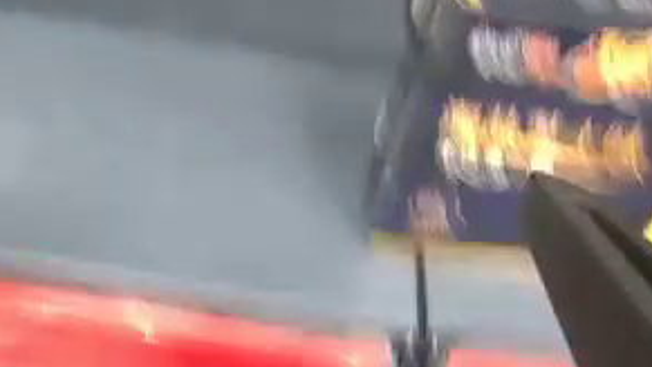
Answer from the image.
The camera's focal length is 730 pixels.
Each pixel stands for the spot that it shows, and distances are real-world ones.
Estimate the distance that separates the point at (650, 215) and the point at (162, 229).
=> 0.169 m
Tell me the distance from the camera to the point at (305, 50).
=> 0.356 m
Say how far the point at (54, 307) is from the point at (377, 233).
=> 0.121 m
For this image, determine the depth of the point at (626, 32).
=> 0.221 m
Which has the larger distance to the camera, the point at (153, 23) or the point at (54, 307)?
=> The point at (153, 23)
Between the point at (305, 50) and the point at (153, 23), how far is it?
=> 0.075 m
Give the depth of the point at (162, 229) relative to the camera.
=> 0.271 m
